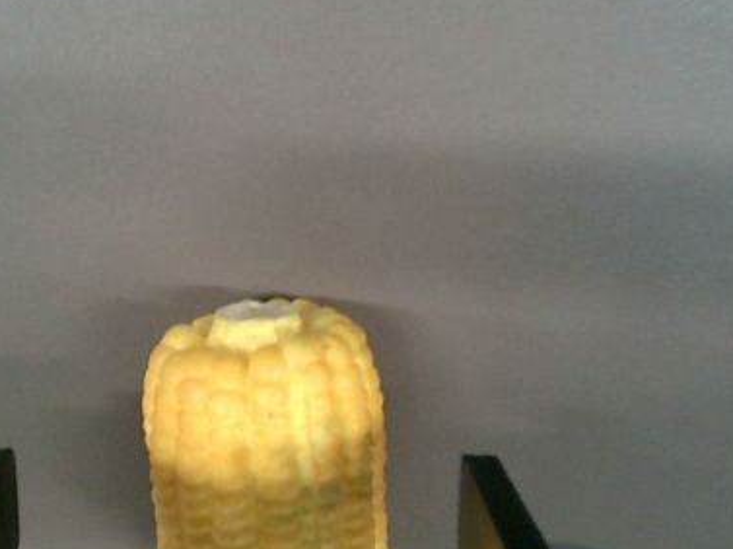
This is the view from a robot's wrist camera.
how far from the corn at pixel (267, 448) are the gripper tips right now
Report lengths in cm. It measures 2.4 cm.
